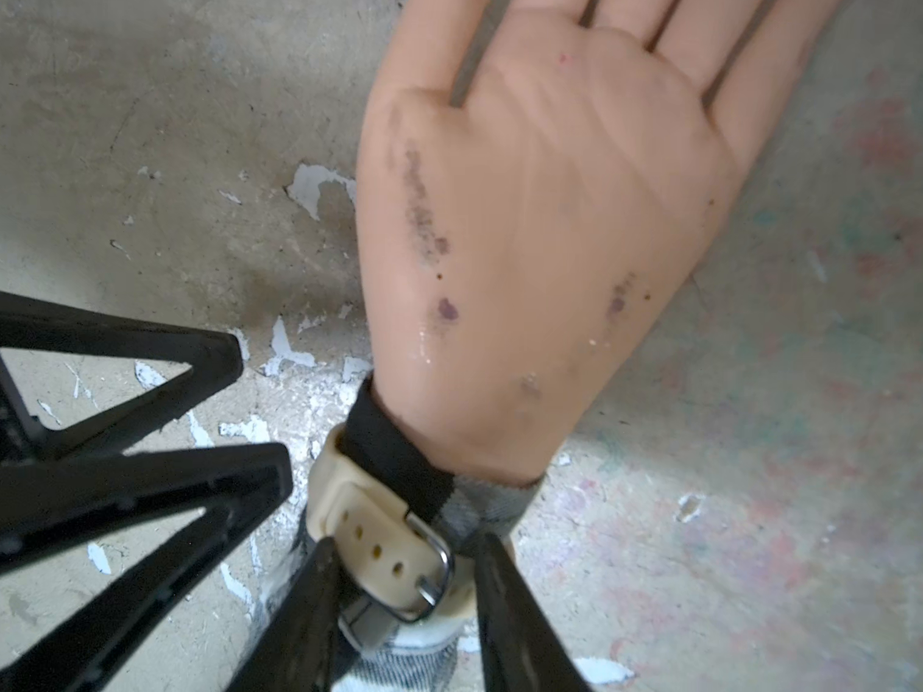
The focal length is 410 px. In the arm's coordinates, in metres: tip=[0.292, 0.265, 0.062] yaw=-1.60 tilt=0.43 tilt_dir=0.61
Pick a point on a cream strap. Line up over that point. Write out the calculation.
Cream strap: at (401, 563)
Spot straight below the gripper: (406, 559)
Error right in the image ~ -0.001 m
Error up in the image ~ 0.001 m
Image right, in the arm's axes = (cos(yaw), sin(yaw)) = (cos(-1.60), sin(-1.60)) = (-0.029, -1.000)
Image up, in the arm's axes = (-sin(yaw), cos(yaw)) = (1.000, -0.029)
Move = error right * image right + error up * image up = -0.001 * (-0.029, -1.000) + 0.001 * (1.000, -0.029) = (0.001, 0.001) m
New position = tip + move = (0.292, 0.265) + (0.001, 0.001) = (0.293, 0.266) m
Length of the move = sqrt(0.001**2 + 0.001**2) = 0.001 m
Lined up to begin with (within 0.02 m)? 0.001 < 0.02, so yes
